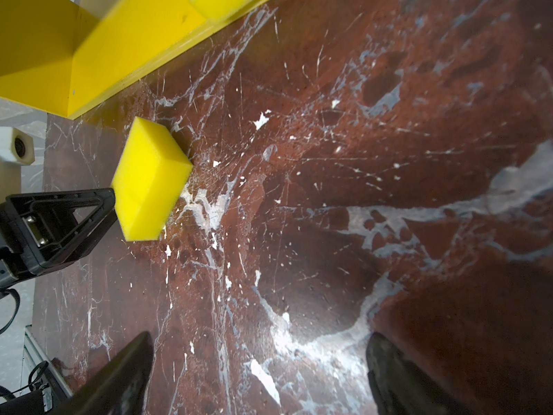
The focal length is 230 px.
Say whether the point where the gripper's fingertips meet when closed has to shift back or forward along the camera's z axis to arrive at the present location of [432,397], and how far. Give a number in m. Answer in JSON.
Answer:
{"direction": "back", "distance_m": 0.028}

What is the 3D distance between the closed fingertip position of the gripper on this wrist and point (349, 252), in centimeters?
6.3

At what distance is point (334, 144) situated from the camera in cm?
13.2

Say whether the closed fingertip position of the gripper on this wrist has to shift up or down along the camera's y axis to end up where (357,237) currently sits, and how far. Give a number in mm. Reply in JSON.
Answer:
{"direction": "up", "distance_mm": 37}

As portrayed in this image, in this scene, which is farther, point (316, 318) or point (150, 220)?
point (150, 220)

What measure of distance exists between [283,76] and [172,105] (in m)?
0.132

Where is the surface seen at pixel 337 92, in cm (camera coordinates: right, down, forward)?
(3.3, -6.0, 13.3)

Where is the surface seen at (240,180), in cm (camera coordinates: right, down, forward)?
(-2.8, -1.8, 17.0)

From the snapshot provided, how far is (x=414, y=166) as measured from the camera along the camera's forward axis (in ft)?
0.366

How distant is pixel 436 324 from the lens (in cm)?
10.3

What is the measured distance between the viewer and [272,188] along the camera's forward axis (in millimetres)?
153

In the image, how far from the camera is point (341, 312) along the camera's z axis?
12.4cm

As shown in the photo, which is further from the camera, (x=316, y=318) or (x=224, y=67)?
(x=224, y=67)

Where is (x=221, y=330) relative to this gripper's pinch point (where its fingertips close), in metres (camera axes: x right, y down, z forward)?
(-0.033, 0.035, 0.076)

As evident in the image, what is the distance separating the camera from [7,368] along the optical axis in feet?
1.704

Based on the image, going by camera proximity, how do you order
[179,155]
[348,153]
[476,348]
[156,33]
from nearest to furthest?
[476,348] < [348,153] < [179,155] < [156,33]

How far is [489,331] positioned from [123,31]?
41.4 cm

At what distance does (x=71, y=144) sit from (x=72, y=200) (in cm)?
31.0

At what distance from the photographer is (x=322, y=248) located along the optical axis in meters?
0.132

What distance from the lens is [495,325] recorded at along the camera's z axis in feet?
0.308

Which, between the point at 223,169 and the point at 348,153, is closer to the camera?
the point at 348,153

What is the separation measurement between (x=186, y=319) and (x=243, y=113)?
0.165 metres

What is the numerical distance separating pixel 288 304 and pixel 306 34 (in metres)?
0.156

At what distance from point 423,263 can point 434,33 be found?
95 millimetres

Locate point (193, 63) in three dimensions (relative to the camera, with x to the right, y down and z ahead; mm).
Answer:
(-79, -125, 212)

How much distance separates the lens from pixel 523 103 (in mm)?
94

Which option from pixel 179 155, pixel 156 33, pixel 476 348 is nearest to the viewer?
pixel 476 348
